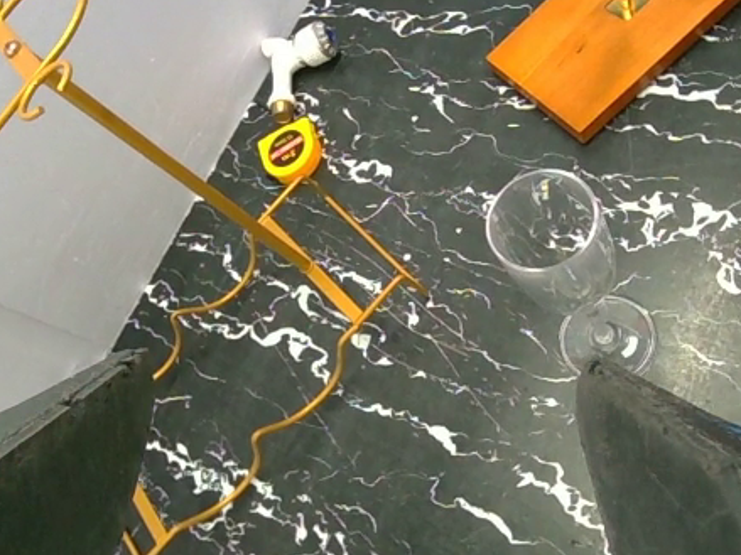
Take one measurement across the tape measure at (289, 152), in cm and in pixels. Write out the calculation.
Physical span: about 6.0 cm
Edges: (263, 166), (319, 138)
Span in pixels = sqrt((319 - 263)^2 + (166 - 138)^2) = 63 px
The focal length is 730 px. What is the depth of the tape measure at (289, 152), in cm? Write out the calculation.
Distance = focal length * physical span / span in pixels = 730 * 6.0 / 63 = 69.5 cm
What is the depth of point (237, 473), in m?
0.62
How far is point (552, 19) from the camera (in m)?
0.62
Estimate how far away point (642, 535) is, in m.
0.12
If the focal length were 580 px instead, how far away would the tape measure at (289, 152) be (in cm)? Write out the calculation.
Distance = focal length * physical span / span in pixels = 580 * 6.0 / 63 = 55.2 cm
